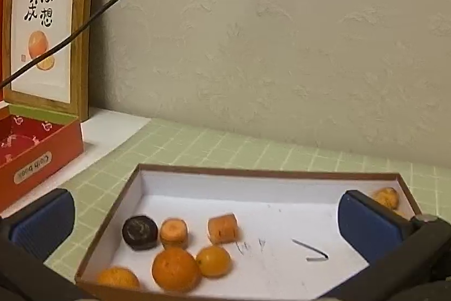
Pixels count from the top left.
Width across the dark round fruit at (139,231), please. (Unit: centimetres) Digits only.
3.9
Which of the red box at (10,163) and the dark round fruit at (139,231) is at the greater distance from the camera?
red box
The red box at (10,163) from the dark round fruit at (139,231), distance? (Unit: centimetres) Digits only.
20.0
